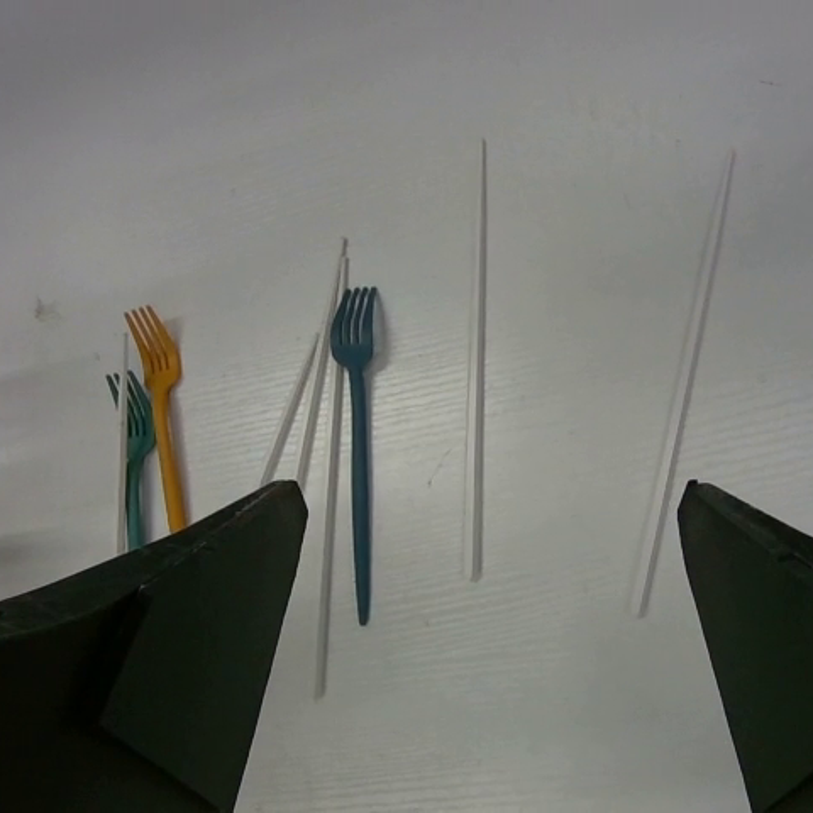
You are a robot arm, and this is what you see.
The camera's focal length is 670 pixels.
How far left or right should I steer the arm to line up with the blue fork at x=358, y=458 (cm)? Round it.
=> left 7 cm
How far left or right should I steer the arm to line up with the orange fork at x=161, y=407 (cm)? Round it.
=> left 18 cm
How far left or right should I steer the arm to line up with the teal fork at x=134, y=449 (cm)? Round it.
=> left 20 cm
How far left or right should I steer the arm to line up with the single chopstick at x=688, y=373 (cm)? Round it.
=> right 10 cm
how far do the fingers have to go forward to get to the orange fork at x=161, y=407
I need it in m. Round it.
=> about 0.16 m
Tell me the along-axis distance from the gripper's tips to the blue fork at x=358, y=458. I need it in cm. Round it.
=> about 12 cm
